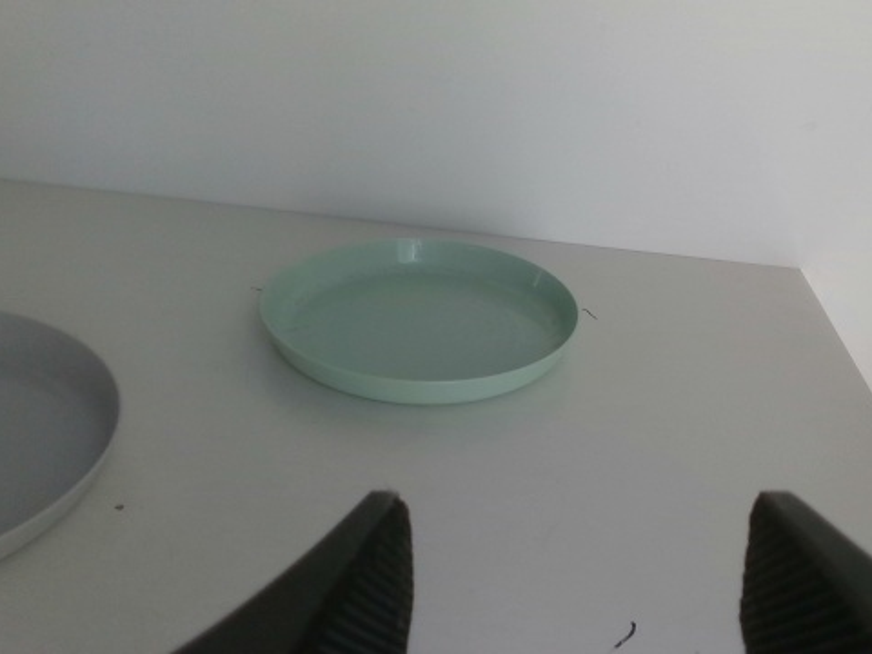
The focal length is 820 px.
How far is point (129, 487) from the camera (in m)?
0.35
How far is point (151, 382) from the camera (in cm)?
41.8
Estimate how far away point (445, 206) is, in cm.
63.9
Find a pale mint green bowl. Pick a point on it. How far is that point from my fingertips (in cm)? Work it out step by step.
Where the fingertips would meet: at (587, 544), depth ≈ 11.9 cm
Pale mint green bowl: at (418, 320), depth ≈ 49.9 cm
Ahead = object depth - fingertip depth = 49.9 - 11.9 = 38.0 cm
Right of the fingertips ≈ -8.1 cm
Down from the fingertips ≈ -3.4 cm
Distance = sqrt(ahead^2 + right^2 + down^2) = sqrt(38.0^2 + (-8.1)^2 + (-3.4)^2) = 39.0 cm
